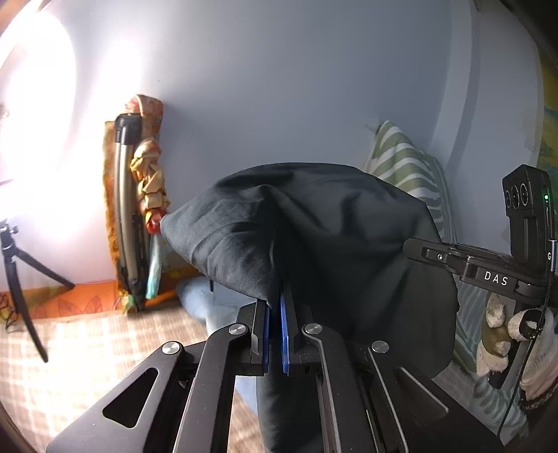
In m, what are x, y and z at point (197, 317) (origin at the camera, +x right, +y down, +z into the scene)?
(-0.117, 0.135, 0.296)

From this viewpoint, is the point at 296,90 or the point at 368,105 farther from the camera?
the point at 368,105

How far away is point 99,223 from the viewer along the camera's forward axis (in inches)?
10.25

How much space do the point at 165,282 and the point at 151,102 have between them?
31.4cm

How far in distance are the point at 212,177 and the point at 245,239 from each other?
256 mm

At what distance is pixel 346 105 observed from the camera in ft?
1.339

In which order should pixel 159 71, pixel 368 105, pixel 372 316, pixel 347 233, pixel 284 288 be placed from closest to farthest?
pixel 284 288
pixel 372 316
pixel 347 233
pixel 159 71
pixel 368 105

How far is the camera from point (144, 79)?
0.640ft

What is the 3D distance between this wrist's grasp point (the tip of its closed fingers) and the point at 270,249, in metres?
0.023

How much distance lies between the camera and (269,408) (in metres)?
0.090

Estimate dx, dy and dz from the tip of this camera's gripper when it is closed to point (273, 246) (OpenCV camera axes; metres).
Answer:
(0.000, -0.025, 0.002)

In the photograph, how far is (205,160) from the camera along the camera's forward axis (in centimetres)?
32.3

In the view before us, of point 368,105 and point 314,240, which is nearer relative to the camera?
point 314,240

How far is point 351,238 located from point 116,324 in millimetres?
361

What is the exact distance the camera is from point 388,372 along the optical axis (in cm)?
5.0

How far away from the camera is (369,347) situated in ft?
0.212

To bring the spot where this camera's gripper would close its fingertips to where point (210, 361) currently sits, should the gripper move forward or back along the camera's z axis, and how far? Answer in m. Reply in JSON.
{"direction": "back", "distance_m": 0.071}

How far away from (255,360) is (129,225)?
0.256 m

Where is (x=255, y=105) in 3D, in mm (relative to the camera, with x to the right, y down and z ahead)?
(-31, -207, 312)

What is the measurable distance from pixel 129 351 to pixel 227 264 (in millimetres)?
269

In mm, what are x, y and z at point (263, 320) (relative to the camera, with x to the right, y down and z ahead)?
(-5, 39, 88)

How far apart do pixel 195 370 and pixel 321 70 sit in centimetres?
46.6

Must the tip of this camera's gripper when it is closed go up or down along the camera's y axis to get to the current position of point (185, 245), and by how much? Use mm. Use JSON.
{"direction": "up", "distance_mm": 24}

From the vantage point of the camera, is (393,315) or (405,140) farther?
(405,140)

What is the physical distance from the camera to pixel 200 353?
0.222 ft

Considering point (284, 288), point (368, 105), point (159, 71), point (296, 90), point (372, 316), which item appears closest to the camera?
point (284, 288)

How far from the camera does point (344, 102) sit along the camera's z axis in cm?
40.3
